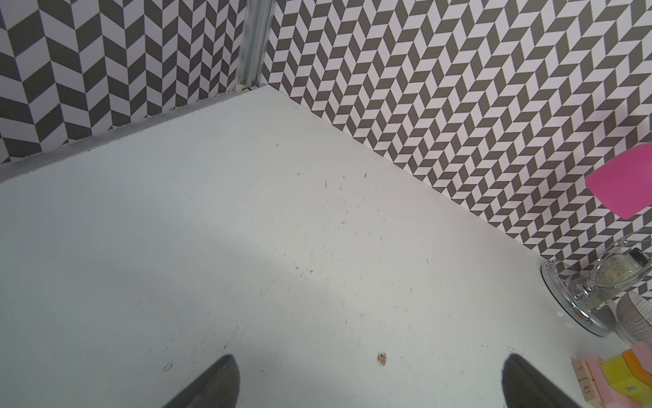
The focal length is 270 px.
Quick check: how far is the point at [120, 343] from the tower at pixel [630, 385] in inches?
Approximately 20.7 inches

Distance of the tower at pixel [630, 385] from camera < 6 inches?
No

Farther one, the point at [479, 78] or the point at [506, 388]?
The point at [479, 78]

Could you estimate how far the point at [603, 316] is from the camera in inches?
Approximately 16.2 inches

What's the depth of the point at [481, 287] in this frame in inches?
Approximately 14.5 inches

